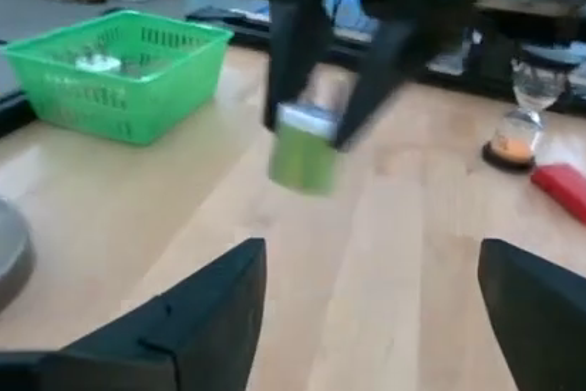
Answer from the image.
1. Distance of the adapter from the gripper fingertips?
10.3 centimeters
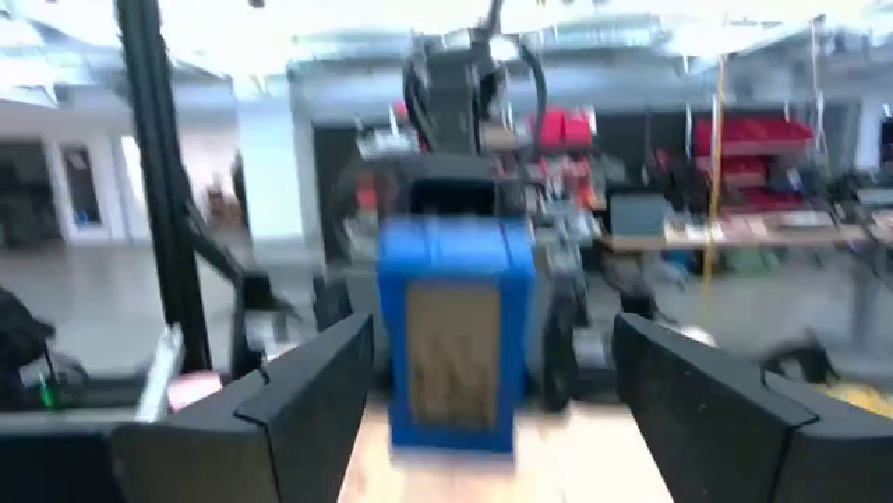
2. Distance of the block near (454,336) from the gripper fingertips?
1.0 centimeters
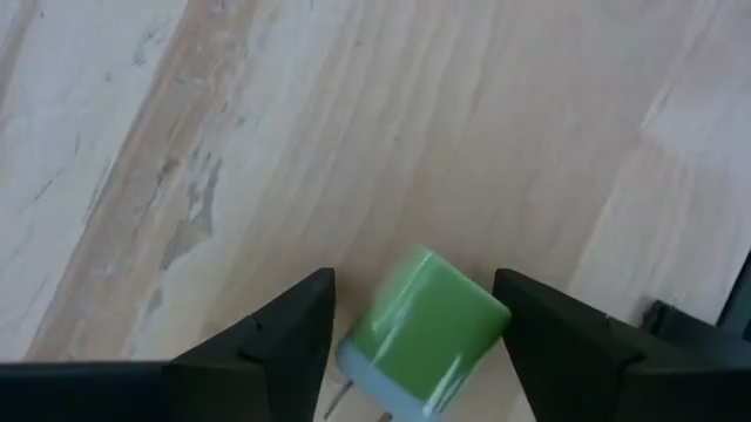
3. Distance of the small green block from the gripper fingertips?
2.8 centimeters
